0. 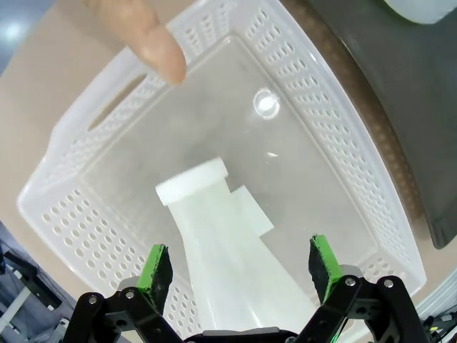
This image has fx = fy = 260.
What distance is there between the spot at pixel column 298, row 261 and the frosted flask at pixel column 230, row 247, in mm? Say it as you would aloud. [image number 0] one hundred eleven millimetres
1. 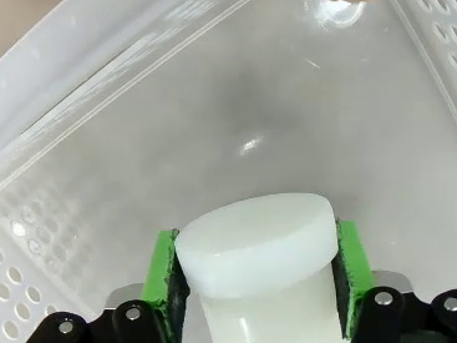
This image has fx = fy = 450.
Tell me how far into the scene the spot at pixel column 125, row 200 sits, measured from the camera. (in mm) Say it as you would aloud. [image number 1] one hundred seventy-two millimetres
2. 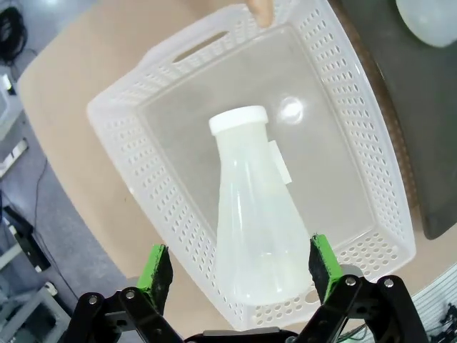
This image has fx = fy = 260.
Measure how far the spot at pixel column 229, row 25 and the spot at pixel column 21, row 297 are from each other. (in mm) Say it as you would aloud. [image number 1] one hundred thirty-six millimetres
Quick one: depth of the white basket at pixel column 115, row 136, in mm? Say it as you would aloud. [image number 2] two hundred millimetres
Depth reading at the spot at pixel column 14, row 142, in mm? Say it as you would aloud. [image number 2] one thousand one hundred eighty-six millimetres
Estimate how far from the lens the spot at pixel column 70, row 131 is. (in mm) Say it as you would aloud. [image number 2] two hundred sixty-four millimetres
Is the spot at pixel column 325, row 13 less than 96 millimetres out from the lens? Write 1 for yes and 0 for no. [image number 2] 0
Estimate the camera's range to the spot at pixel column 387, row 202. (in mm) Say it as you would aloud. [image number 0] one hundred fifty-eight millimetres
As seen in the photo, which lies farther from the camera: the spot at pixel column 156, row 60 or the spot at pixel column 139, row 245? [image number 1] the spot at pixel column 139, row 245
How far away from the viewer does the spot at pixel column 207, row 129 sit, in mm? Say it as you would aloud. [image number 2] two hundred fifty-nine millimetres
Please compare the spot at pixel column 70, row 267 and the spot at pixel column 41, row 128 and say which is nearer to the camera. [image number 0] the spot at pixel column 70, row 267
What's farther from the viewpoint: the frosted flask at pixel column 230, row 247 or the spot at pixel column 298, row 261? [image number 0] the spot at pixel column 298, row 261
